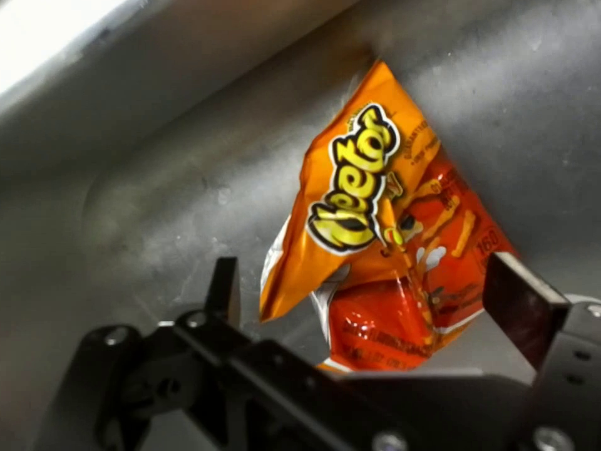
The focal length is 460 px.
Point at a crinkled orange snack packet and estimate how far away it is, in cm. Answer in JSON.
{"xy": [392, 237], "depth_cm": 16.1}
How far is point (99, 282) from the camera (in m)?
0.233
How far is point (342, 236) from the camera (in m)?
0.173
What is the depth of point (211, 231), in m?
0.242
